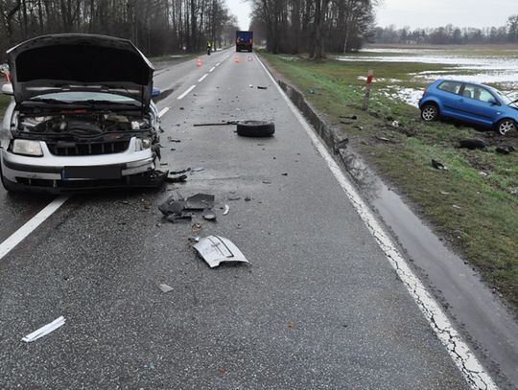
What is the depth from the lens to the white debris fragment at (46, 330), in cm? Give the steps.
Edges: (24, 342), (65, 319)
Physical size across the view ≈ 31.6 cm
Size in the image = sqrt((65 - 24)^2 + (342 - 319)^2) = 47 px
Focal length ≈ 460 px
Depth = focal length * physical size / size in the image = 460 * 31.6 / 47 = 309.3 cm
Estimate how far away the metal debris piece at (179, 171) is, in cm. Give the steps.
Edges: (169, 173), (191, 169)
Physical size across the view ≈ 33.4 cm
Size in the image = sqrt((191 - 169)^2 + (173 - 169)^2) = 22 px
Depth = focal length * physical size / size in the image = 460 * 33.4 / 22 = 698.4 cm
